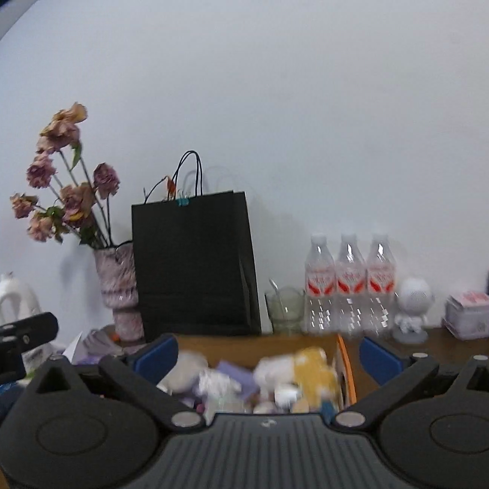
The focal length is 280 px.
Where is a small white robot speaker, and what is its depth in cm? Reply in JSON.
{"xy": [413, 294], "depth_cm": 50.5}
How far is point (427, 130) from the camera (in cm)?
47.9
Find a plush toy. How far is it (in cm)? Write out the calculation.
Position in the image: (315, 377)
Endpoints: (298, 385), (331, 367)
Size in the image = sqrt((331 - 298)^2 + (385 - 367)^2) = 38 px
True size ≈ 5.5 cm
Depth = focal length * true size / size in the image = 280 * 5.5 / 38 = 40.5 cm
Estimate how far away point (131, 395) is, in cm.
6.2
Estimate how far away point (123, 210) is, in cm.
67.0
